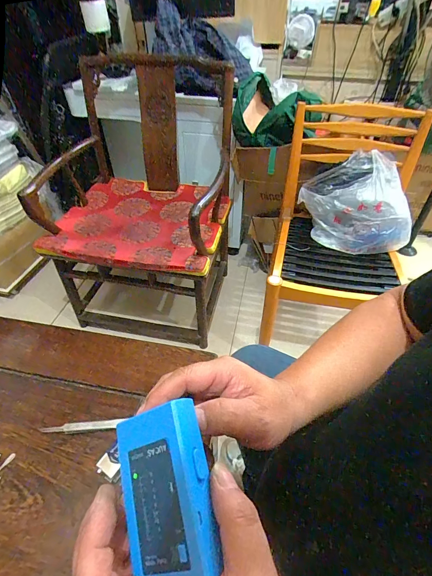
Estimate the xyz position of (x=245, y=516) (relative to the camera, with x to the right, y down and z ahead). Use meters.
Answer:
(0.018, 0.136, 0.187)

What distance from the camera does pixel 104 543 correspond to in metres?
0.175

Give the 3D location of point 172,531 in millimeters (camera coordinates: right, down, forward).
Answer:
(-26, 147, 191)

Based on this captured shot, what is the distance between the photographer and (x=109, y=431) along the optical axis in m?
0.357

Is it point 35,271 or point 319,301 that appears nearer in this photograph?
point 319,301

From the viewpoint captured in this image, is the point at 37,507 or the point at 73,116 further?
the point at 73,116

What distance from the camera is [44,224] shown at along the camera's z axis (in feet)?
3.234

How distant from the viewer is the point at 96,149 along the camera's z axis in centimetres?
122.0

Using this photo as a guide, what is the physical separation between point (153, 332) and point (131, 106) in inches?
34.71

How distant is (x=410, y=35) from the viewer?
1.255 m

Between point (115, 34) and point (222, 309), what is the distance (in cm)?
154.6

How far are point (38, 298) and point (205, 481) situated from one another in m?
1.516

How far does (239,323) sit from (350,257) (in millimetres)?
543

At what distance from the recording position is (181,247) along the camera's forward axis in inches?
39.93

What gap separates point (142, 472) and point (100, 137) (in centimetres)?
131.6

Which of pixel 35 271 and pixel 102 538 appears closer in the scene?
pixel 102 538

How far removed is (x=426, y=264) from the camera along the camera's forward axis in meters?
1.720

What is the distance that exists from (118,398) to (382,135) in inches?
43.66

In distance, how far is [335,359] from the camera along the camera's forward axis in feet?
1.082

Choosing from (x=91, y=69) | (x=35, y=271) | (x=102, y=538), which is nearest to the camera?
(x=102, y=538)

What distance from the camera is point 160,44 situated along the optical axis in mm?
1136

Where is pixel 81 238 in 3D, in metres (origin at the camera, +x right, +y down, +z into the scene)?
(-0.441, -0.162, 1.017)

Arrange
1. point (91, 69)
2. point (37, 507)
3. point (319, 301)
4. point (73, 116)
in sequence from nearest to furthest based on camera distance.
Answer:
1. point (37, 507)
2. point (319, 301)
3. point (91, 69)
4. point (73, 116)
